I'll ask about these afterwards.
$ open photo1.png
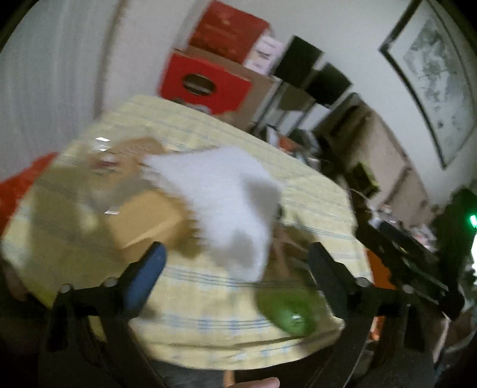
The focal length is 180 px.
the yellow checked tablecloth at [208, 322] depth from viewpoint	14.0 cm
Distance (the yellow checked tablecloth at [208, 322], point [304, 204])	28.1 cm
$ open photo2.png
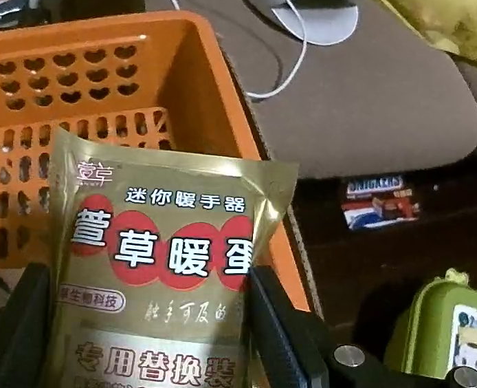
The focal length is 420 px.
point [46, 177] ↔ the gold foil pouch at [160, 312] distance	24.7 cm
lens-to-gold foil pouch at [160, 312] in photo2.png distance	11.0 cm
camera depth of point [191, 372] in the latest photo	10.4 cm
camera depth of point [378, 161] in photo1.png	81.3 cm
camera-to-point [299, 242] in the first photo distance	27.1 cm
